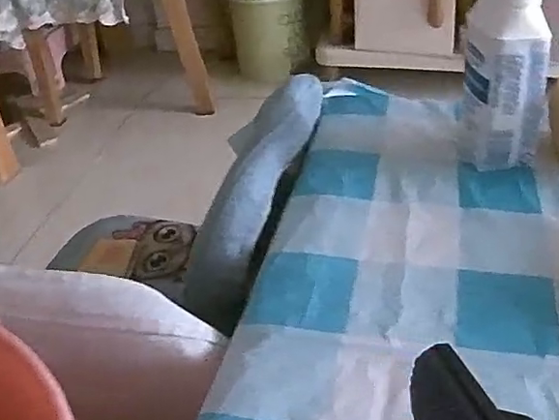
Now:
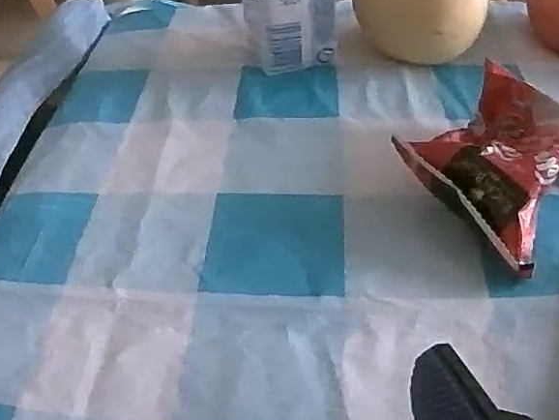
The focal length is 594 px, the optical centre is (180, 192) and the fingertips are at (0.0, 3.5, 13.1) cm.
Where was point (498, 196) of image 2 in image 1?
out of view
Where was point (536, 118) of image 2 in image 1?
out of view
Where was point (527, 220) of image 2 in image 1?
out of view
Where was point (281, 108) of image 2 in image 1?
[496, 201]
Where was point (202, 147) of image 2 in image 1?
[438, 228]
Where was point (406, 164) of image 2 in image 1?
out of view
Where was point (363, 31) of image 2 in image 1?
[553, 140]
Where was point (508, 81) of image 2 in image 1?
out of view
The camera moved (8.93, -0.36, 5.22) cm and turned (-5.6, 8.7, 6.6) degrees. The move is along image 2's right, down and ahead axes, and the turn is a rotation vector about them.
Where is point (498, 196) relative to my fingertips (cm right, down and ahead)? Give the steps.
Same point in image 1: out of view, so can't triangulate
Estimated depth: about 20.0 cm
Right of the camera: about 11.9 cm
Down from the camera: about 0.2 cm
Offset = (right, down, depth) - fingertips = (11.9, 0.2, 20.0) - (0.0, 3.5, 13.1) = (11.9, -3.3, 6.9) cm
Would closing now pinch that exact spot? no
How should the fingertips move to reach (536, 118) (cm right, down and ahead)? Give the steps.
Same point in image 1: out of view, so can't triangulate
Estimated depth: about 21.7 cm
Right of the camera: about 15.0 cm
Down from the camera: about -3.1 cm
Offset = (right, down, depth) - fingertips = (15.0, -3.1, 21.7) - (0.0, 3.5, 13.1) = (15.0, -6.6, 8.6) cm
Would closing now pinch that exact spot? no
